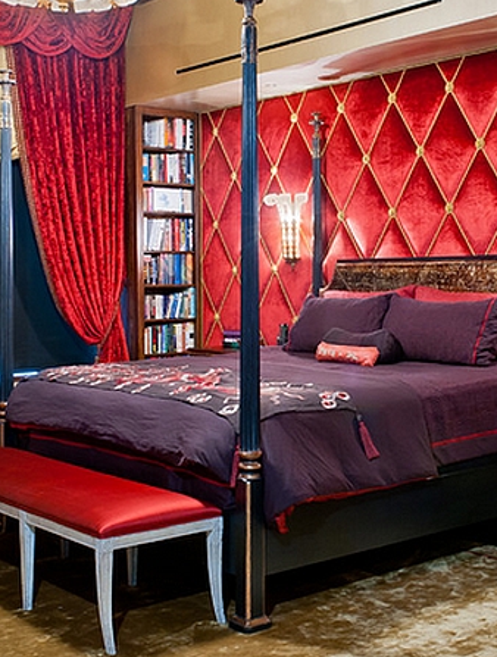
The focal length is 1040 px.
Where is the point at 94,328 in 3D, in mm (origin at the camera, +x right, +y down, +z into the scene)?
(-987, -5, 6810)

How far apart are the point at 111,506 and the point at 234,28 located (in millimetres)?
3487

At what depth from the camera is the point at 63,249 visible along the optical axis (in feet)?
21.8

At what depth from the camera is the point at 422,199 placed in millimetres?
5509

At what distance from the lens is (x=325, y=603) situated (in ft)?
12.0

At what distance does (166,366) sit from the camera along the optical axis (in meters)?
4.81

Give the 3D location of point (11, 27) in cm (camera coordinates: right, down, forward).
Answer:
(-144, -183, 630)

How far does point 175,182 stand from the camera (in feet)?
23.2

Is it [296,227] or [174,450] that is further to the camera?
[296,227]

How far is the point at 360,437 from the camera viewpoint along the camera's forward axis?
3716 mm

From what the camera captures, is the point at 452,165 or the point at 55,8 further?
the point at 452,165

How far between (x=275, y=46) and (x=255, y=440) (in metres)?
2.85

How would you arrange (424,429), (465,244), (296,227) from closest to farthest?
(424,429) → (465,244) → (296,227)

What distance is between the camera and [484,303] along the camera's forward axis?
478 centimetres

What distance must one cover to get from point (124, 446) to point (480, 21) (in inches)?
93.5

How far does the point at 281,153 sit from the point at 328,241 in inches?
28.2

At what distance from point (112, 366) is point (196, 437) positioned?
1.38 metres

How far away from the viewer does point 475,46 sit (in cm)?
499

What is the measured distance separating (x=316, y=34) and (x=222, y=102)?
4.93ft

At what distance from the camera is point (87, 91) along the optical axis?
670 cm

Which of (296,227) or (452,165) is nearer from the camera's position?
(452,165)

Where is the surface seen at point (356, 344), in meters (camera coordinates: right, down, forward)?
(0.52, 0.08, 4.97)

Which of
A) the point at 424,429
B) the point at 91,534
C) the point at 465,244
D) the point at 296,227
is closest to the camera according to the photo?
the point at 91,534
